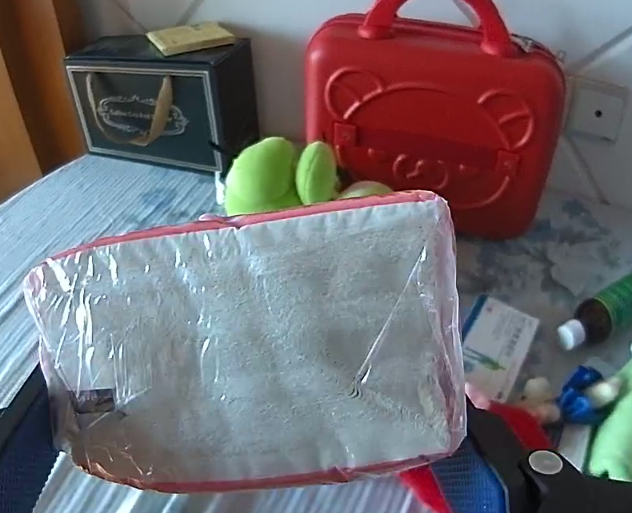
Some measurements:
| distance camera to the spot at (555,133) | 0.454 m |
| sensor-to-spot at (14,499) distance | 0.070 m |
| the spot at (250,97)/the spot at (391,228) closer to camera | the spot at (391,228) |
| range to the spot at (625,297) | 0.434 m |
| shallower of the spot at (188,36) and the spot at (275,169) | the spot at (275,169) |
| dist the spot at (14,499) to the spot at (188,36) | 0.645 m |
